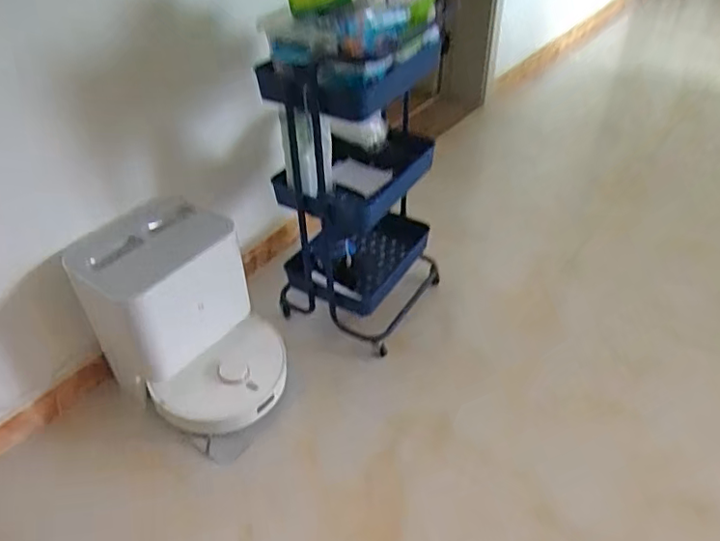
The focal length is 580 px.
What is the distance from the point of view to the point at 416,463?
54.61 inches

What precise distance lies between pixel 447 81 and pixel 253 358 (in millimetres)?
1782

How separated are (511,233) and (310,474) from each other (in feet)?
3.56

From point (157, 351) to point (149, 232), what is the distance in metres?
0.40

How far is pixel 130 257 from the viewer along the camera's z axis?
4.094ft

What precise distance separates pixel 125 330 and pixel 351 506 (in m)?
0.74

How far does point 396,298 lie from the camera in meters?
1.61

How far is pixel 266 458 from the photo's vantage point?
1405 mm

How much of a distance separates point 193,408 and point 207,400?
0.04 m

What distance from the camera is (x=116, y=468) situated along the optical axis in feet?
4.43

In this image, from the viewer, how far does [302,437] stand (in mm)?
1434

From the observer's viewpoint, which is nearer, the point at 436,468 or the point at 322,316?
the point at 436,468

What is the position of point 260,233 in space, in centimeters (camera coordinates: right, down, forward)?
(-29.4, -10.9, 170.8)

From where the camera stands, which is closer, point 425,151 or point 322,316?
point 425,151

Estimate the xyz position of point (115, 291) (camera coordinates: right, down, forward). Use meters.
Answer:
(-0.526, 0.045, 1.250)

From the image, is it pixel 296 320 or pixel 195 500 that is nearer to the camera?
pixel 195 500

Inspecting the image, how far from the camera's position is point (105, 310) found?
1.49 m

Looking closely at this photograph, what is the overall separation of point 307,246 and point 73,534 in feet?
2.92

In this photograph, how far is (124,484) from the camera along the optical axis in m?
1.34

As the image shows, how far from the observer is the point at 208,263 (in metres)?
1.37

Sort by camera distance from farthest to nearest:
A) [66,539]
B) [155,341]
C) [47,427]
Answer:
1. [155,341]
2. [47,427]
3. [66,539]

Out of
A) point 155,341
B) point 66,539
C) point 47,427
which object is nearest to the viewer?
point 66,539

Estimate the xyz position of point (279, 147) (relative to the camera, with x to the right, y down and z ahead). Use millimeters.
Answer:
(-185, -283, 1337)
